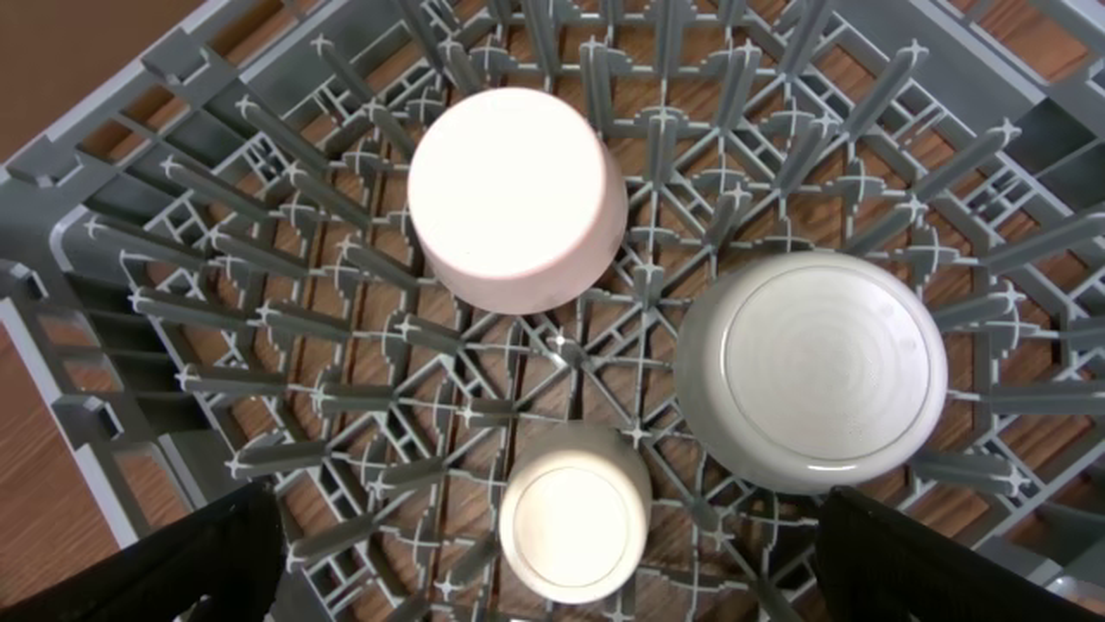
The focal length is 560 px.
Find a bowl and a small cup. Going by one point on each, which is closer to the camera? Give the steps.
Bowl: pixel (515, 194), depth ≈ 26.8 cm
Small cup: pixel (574, 522), depth ≈ 21.5 cm
Compare the depths: 21.5 < 26.8
Closer: small cup
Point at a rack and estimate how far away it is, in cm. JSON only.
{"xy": [175, 260], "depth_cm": 35.5}
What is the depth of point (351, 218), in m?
0.351
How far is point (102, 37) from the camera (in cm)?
37.1
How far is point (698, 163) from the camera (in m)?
0.342
